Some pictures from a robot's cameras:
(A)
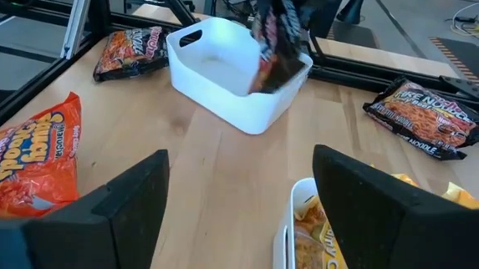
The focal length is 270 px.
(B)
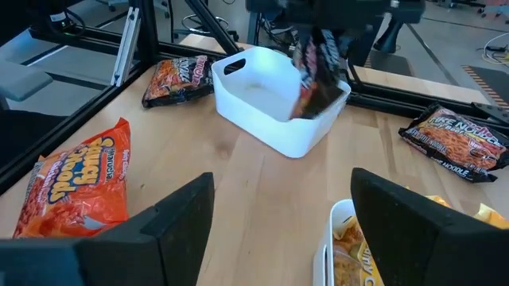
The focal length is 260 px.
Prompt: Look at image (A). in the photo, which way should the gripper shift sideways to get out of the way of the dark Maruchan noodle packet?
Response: Left

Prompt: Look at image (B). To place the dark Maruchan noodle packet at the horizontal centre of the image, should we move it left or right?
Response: Left

